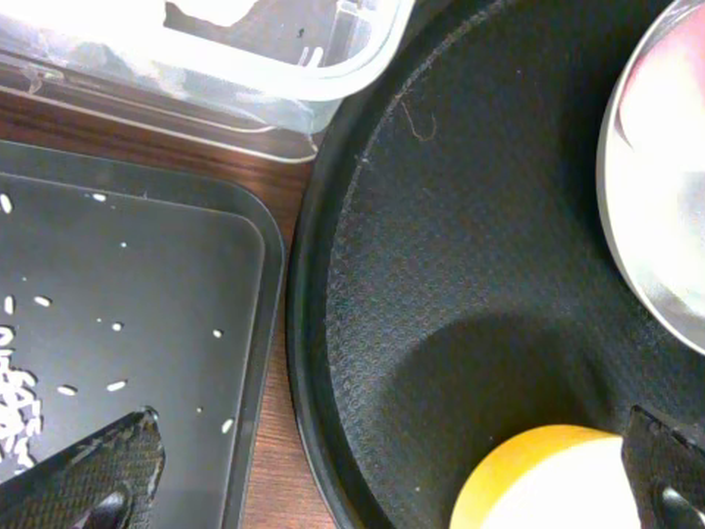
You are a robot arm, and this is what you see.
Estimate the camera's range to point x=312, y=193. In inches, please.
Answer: Approx. 7.4 in.
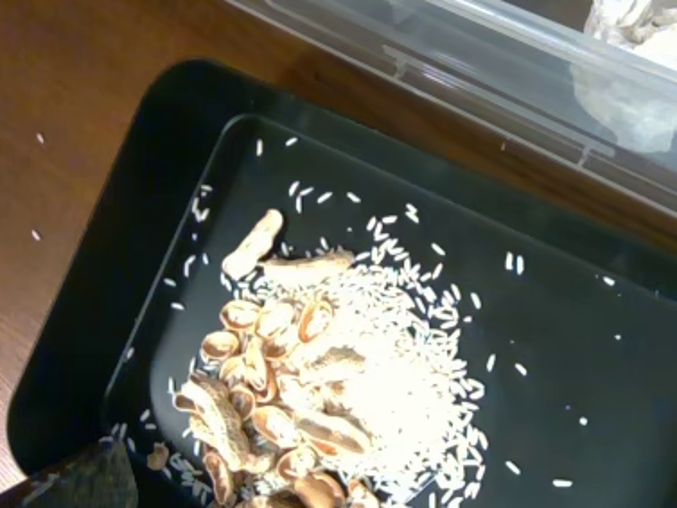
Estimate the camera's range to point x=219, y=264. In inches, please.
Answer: Approx. 10.8 in.
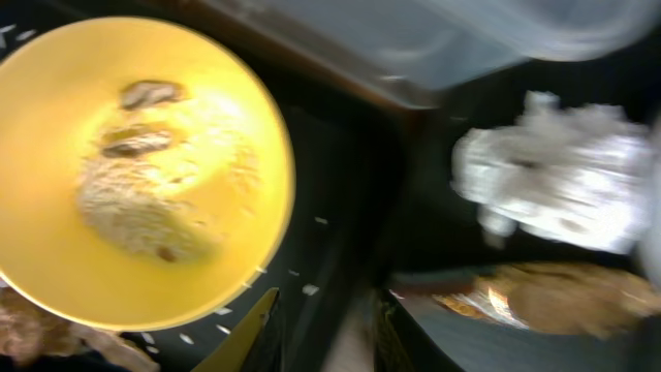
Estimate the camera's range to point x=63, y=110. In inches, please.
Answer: Approx. 5.7 in.
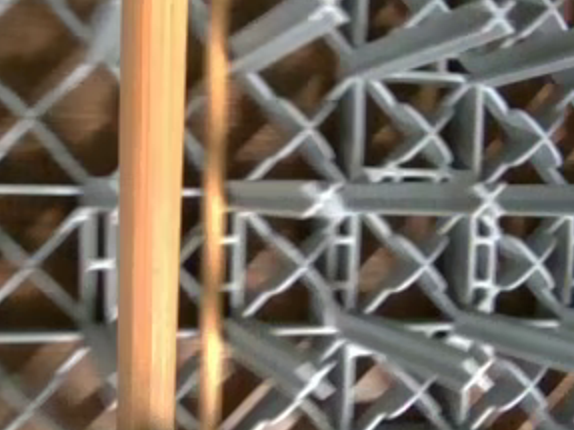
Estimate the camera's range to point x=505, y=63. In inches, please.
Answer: Approx. 11.0 in.
